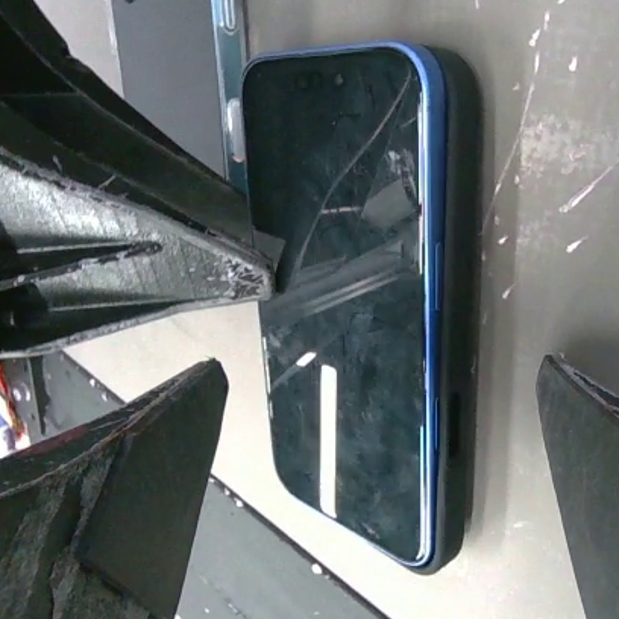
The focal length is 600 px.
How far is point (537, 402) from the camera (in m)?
0.15
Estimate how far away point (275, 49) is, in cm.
18.8
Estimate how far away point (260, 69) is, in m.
0.17
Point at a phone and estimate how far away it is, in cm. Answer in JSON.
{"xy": [364, 132], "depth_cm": 14.7}
